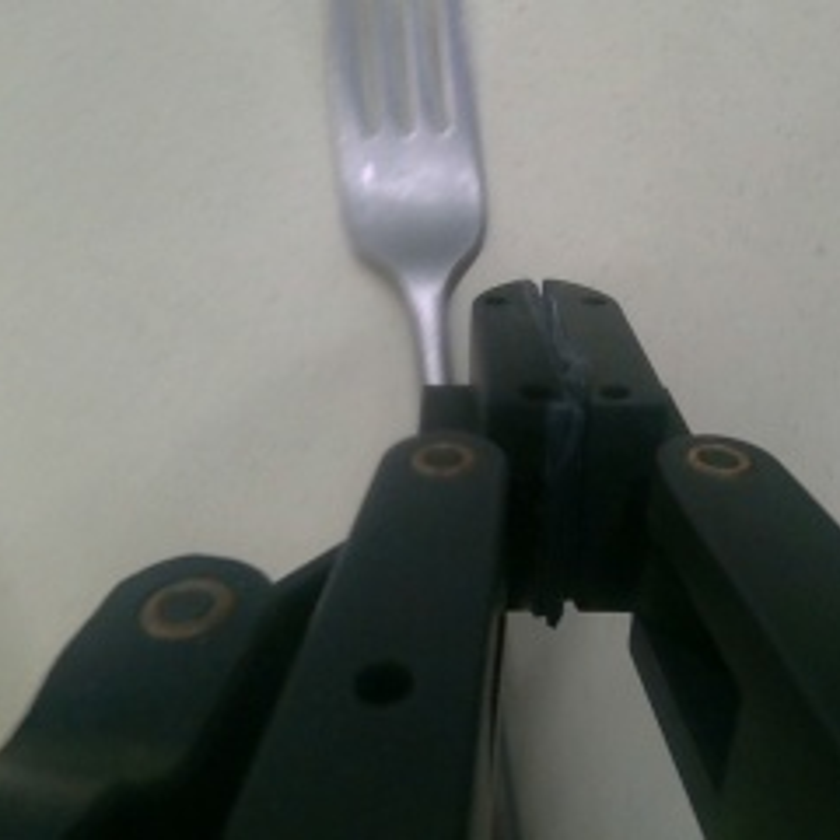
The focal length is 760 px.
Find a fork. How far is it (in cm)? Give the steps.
Position in the image: (411, 159)
Endpoints: (341, 196), (484, 182)
Span in the image = sqrt((484 - 341)^2 + (196 - 182)^2) = 144 px
Actual span: about 2.3 cm
Depth = focal length * actual span / span in the image = 760 * 2.3 / 144 = 12.1 cm
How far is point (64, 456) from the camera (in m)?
0.116
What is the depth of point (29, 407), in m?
0.115
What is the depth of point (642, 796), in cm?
12.5
